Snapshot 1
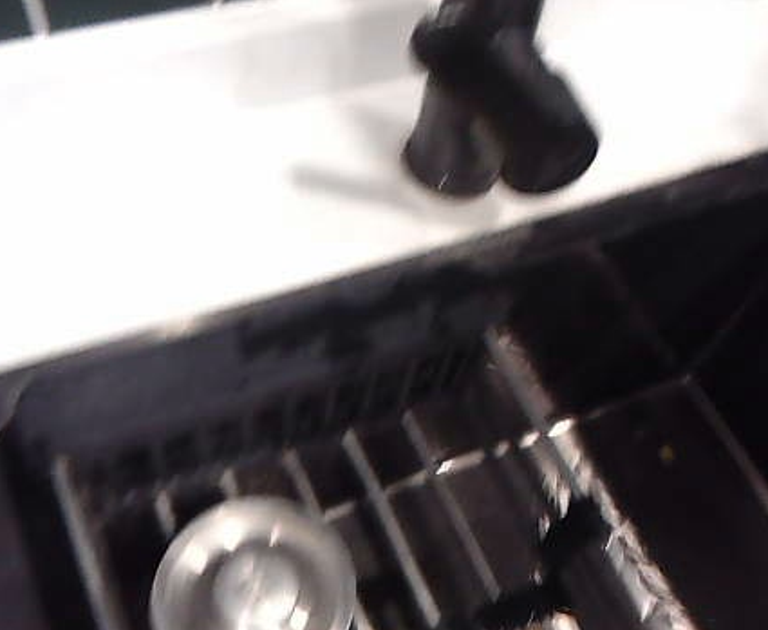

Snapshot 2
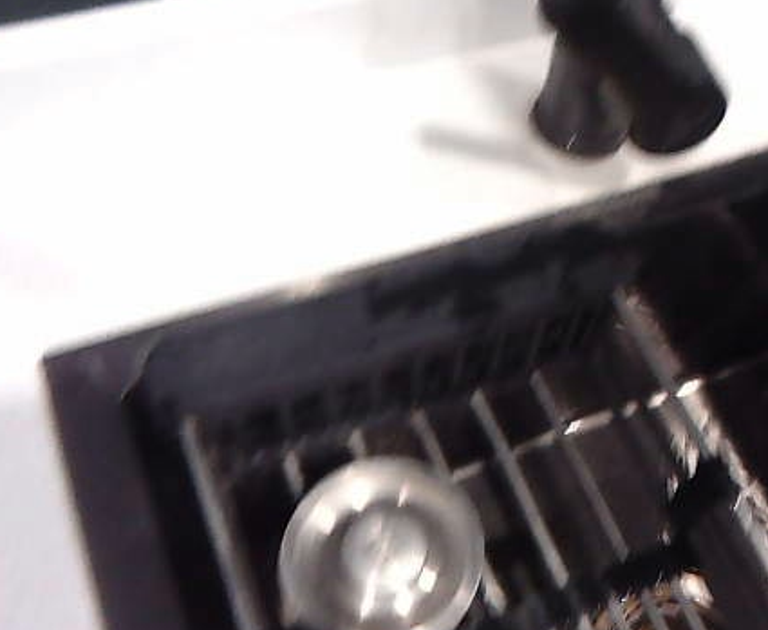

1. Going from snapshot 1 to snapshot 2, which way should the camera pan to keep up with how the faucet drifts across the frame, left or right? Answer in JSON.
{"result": "right"}
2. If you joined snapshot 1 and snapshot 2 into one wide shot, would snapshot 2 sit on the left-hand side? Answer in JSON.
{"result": "yes"}
